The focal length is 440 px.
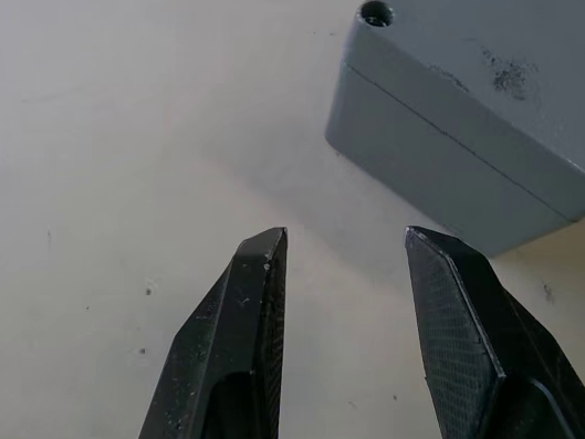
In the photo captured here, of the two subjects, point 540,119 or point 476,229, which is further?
point 476,229

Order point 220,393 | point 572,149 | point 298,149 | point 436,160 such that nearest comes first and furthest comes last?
point 220,393 → point 572,149 → point 436,160 → point 298,149

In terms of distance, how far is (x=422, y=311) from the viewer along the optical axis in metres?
0.089

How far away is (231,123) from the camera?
0.149 meters

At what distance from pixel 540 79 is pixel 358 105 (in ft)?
0.150

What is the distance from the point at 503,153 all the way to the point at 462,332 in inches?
2.11

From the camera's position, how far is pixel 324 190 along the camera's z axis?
145 mm

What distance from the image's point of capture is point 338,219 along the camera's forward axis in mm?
143

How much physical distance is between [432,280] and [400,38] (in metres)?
0.056

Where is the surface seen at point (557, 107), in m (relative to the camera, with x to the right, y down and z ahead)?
(0.060, -0.025, 0.095)

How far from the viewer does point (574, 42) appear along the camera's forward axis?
10.2 cm

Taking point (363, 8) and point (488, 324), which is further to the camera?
point (363, 8)

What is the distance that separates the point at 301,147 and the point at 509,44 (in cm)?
7.1

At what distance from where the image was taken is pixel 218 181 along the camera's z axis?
14.3cm

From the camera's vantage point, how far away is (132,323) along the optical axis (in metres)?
0.125

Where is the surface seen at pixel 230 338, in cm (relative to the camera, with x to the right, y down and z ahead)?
(-0.9, 1.7, 6.1)

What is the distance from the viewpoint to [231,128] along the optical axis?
0.488 feet

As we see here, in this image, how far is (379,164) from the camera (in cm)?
13.9

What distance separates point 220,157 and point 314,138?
0.108 feet

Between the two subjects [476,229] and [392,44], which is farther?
[476,229]

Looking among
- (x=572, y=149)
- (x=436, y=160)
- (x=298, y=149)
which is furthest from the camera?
(x=298, y=149)

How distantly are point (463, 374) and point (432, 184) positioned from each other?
2.89 inches

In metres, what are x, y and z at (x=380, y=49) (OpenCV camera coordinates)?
(0.021, -0.040, 0.100)
